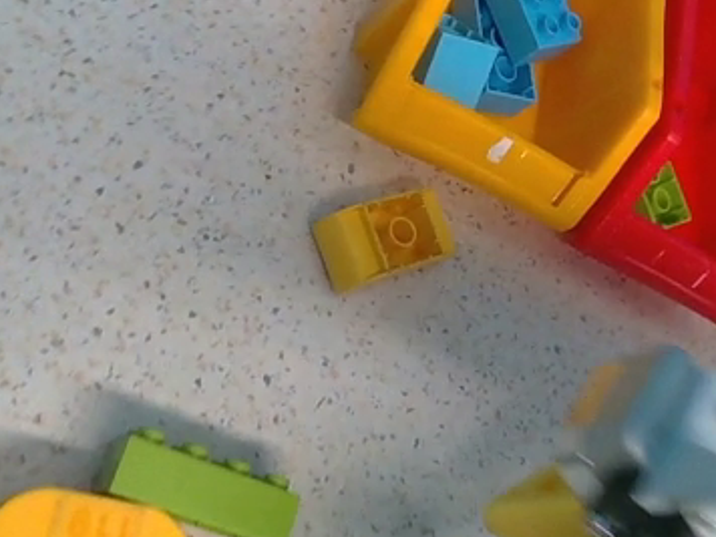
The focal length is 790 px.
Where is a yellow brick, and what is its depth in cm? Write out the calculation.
Position in the image: (383, 238)
Endpoints: (320, 258), (445, 215)
Apparent size = sqrt((445 - 320)^2 + (258 - 215)^2) = 132 px
True size ≈ 5.9 cm
Distance from the camera = focal length * true size / apparent size = 790 * 5.9 / 132 = 35.3 cm
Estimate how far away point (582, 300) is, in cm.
40.6
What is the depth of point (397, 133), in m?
0.33
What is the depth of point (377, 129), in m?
0.33
